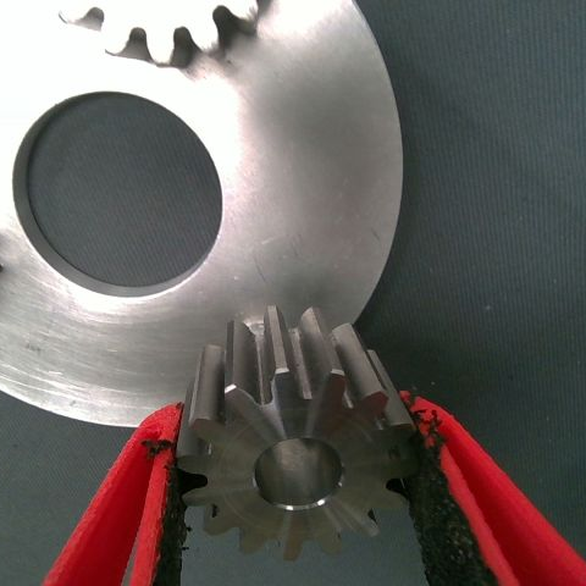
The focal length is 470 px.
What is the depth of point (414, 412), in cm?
8.2
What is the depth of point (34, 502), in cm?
16.2
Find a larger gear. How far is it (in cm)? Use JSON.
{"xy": [296, 446], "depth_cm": 8.4}
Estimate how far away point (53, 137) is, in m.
0.115
